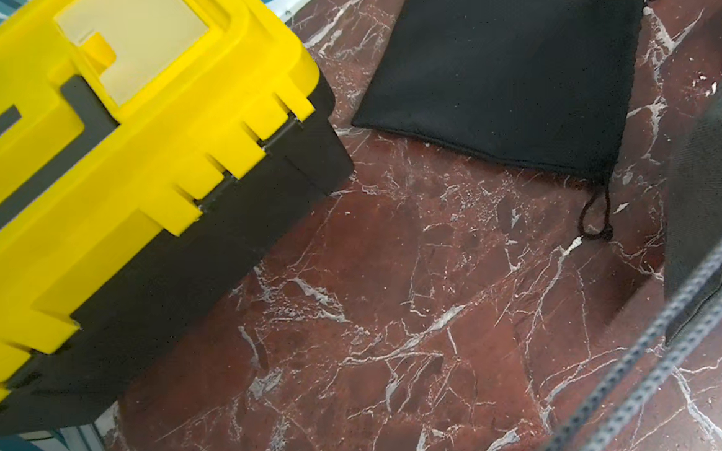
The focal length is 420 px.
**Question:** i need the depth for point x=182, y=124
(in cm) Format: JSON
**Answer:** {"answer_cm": 27.7}

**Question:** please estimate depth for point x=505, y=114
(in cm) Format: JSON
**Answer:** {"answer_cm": 38.2}

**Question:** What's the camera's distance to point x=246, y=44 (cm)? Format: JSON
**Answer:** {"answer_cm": 27.3}

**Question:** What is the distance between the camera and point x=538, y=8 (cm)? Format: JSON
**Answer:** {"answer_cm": 40.9}

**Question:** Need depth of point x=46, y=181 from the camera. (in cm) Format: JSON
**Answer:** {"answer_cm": 28.3}

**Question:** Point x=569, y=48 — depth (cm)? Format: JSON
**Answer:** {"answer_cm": 38.5}

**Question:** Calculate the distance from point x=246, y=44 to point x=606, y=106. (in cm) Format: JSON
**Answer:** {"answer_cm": 30.0}

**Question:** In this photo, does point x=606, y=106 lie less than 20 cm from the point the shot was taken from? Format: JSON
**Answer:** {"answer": false}

